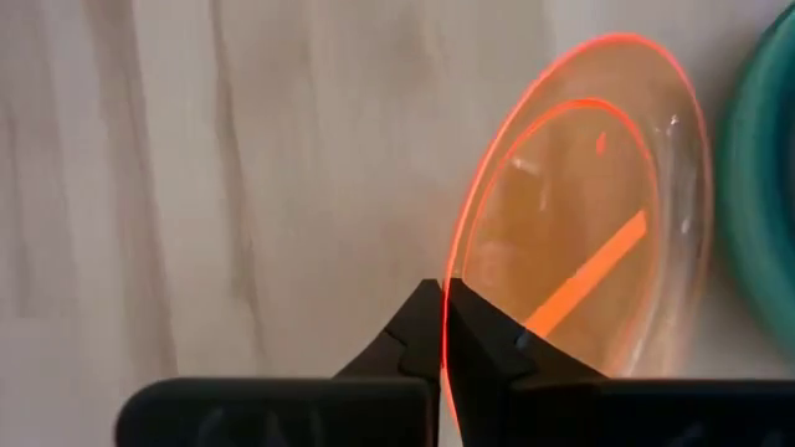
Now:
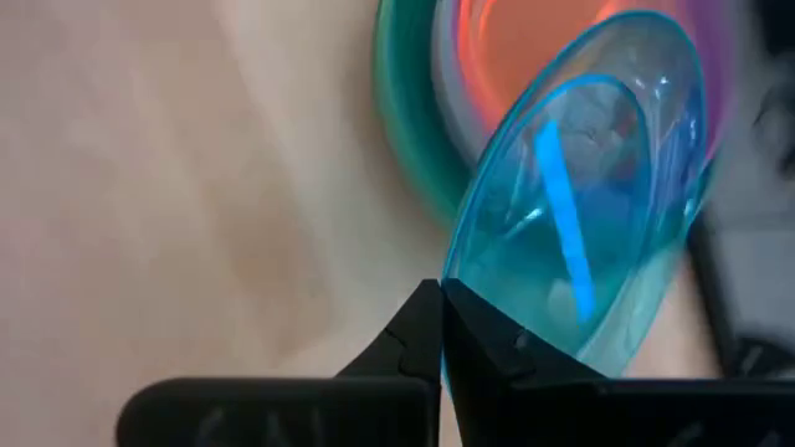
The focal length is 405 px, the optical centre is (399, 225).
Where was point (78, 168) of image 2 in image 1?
[411, 203]
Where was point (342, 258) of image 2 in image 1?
[626, 345]
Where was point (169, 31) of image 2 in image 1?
[510, 93]
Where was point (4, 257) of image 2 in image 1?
[342, 268]
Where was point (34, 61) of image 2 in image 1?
[403, 110]
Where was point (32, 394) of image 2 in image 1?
hidden
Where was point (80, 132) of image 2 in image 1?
[420, 172]
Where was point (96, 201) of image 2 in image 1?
[417, 235]
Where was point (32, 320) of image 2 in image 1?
[347, 328]
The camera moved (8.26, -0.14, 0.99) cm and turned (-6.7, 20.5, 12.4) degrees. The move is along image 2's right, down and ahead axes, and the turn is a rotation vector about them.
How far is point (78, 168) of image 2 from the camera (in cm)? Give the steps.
Same point in image 1: (411, 203)
Lens distortion: small
Corrected for the turn = (411, 203) rotated by (6.7, -20.5, -12.4) degrees = (250, 166)
Shift in x = 250 − 78 = 172 px
Pixels from centre = 250 − 399 = -149 px
Depth = (focal length × move right − pixels from centre × move ahead) ÷ shift = (405 × 8.26 − (-149) × 0.99) ÷ 172 = (3345.3 − (-147.51)) ÷ 172 = 3492.81 ÷ 172 = 20.3 cm
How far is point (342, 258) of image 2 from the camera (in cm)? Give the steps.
Same point in image 1: (626, 345)
Lens distortion: small
Corrected for the turn = (626, 345) rotated by (6.7, -20.5, -12.4) degrees = (472, 254)
Shift in x = 472 − 342 = 130 px
Pixels from centre = 472 − 399 = 73 px
Depth = (focal length × move right − pixels from centre × move ahead) ÷ shift = (405 × 8.26 − 73 × 0.99) ÷ 130 = (3345.3 − 72.27) ÷ 130 = 3273.03 ÷ 130 = 25.2 cm
